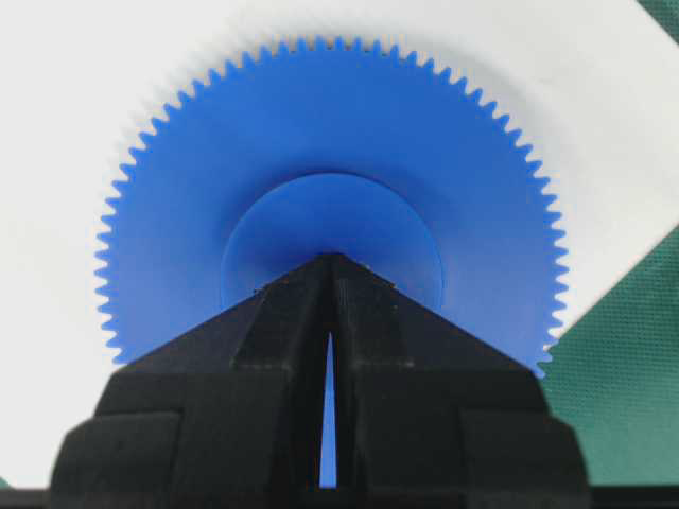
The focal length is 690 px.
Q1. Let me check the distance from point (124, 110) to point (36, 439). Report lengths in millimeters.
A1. around 103 mm

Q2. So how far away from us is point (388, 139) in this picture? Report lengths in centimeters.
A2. around 17.6 cm

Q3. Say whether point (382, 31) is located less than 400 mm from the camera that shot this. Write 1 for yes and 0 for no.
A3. 1

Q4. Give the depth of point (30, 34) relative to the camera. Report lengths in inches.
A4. around 7.3 in

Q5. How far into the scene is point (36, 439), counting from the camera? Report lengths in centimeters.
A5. around 20.9 cm

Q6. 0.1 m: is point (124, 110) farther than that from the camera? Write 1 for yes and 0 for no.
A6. 1

